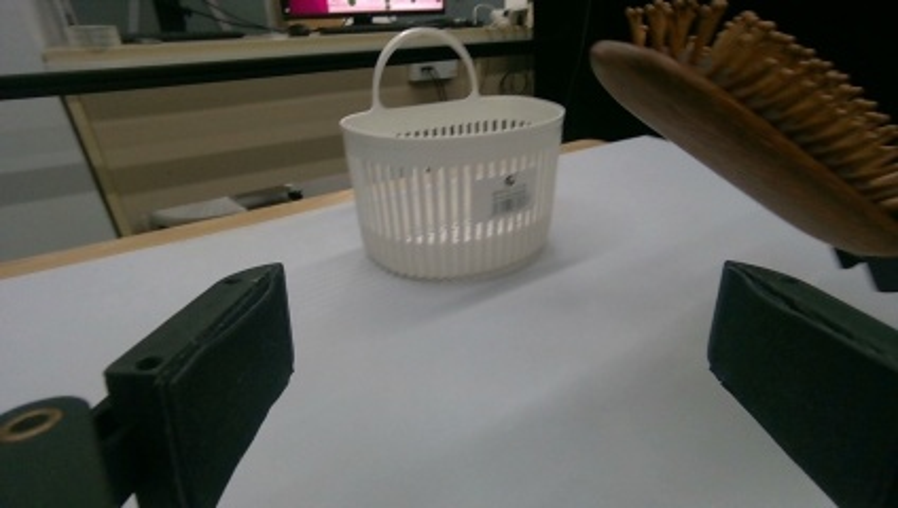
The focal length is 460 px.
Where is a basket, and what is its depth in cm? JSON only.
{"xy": [454, 161], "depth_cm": 27.1}
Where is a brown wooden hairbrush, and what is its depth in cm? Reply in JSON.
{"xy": [738, 92], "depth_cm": 14.2}
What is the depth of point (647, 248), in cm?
35.2
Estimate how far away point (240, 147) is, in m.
1.338
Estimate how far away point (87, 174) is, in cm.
114.8
